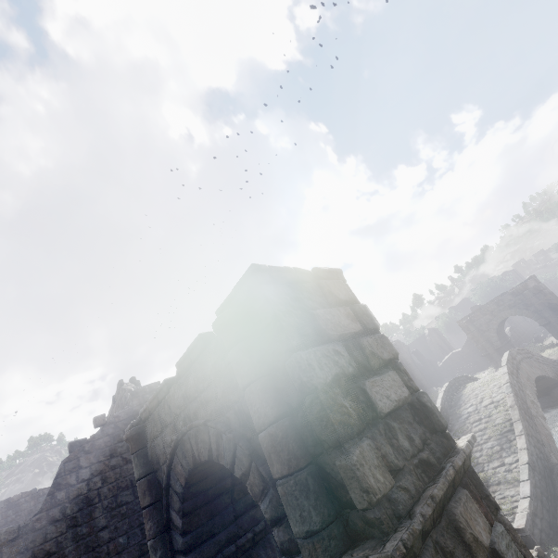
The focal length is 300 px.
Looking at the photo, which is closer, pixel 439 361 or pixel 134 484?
pixel 134 484

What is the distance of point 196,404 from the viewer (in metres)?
6.15

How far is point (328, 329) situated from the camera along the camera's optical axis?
4.81 metres

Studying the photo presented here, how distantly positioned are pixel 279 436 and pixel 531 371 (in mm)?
17872

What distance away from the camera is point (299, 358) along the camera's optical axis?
4025 mm

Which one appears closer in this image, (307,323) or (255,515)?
(307,323)

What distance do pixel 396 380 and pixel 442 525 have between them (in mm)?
1856

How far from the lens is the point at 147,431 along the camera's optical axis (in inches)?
311

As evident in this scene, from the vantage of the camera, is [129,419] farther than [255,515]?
Yes

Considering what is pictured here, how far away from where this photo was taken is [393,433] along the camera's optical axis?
4.25 meters

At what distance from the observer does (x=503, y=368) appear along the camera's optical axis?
14267 mm

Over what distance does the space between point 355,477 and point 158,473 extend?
6.18 meters

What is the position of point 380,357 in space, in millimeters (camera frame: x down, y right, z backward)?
(1384, 1771, -5162)

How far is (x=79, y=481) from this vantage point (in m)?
10.7

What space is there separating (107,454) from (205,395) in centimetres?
875

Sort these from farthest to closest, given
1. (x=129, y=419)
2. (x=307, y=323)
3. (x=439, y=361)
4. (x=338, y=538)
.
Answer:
(x=439, y=361) > (x=129, y=419) > (x=307, y=323) > (x=338, y=538)

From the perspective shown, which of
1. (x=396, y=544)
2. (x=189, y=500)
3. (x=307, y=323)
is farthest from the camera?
(x=189, y=500)

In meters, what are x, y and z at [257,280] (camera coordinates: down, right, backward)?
(0.04, -0.34, -4.68)

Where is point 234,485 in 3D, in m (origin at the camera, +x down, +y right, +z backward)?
(5.20, -1.10, -7.53)

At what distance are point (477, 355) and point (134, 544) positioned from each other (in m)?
41.6

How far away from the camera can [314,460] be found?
12.9 ft

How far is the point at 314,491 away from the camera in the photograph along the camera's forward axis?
373 cm

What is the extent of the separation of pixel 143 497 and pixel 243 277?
655 cm
